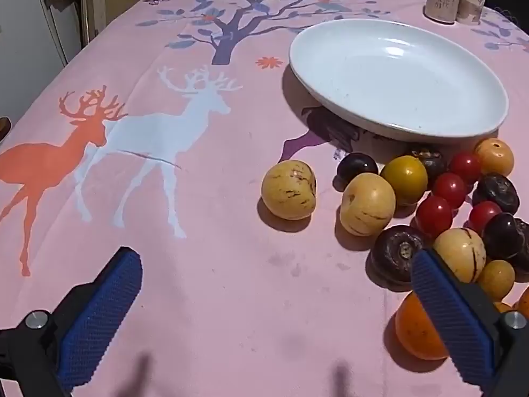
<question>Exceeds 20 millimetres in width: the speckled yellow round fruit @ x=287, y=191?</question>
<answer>Yes</answer>
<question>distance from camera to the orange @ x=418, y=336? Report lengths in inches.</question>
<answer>5.6 inches</answer>
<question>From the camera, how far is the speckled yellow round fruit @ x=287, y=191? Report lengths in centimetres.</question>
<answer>21.5 centimetres</answer>
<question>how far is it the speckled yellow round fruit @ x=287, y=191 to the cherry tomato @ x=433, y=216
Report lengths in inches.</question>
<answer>4.1 inches</answer>
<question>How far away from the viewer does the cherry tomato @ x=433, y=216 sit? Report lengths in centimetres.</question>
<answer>20.7 centimetres</answer>
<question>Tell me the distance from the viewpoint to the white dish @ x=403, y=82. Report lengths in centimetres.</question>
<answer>35.8 centimetres</answer>
